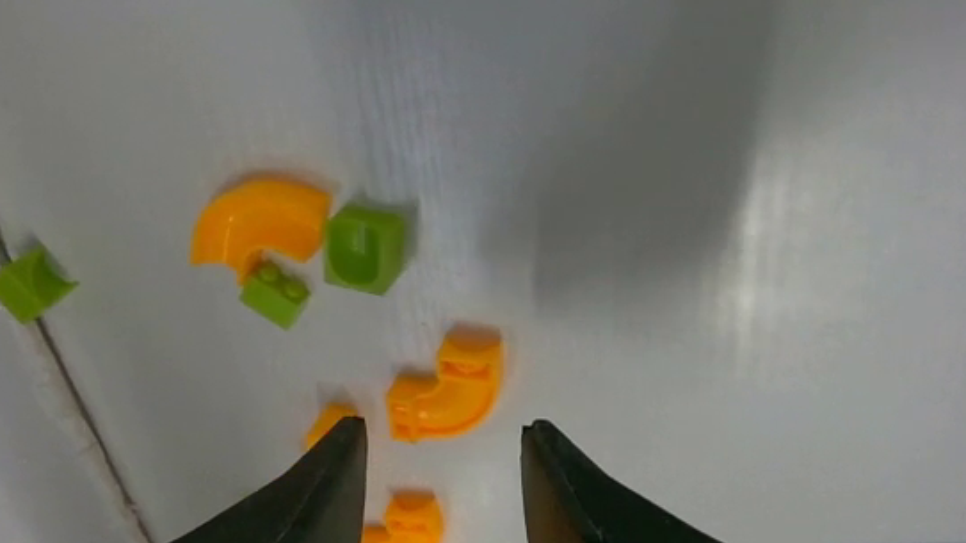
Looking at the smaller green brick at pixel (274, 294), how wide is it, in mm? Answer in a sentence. From the image, the width of the smaller green brick at pixel (274, 294) is estimated at 12 millimetres.
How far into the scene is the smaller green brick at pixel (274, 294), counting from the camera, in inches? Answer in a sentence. The smaller green brick at pixel (274, 294) sits 7 inches from the camera.
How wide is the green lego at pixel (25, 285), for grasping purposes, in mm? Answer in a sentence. Measured across, the green lego at pixel (25, 285) comes to 17 millimetres.
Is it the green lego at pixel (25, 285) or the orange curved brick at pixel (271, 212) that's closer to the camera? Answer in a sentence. Comparing the green lego at pixel (25, 285) and the orange curved brick at pixel (271, 212), the smaller distance from the camera belongs to the orange curved brick.
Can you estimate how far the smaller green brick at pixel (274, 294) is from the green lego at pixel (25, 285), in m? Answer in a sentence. A string stretched from the green lego at pixel (25, 285) to the smaller green brick at pixel (274, 294) would measure 0.08 metres.
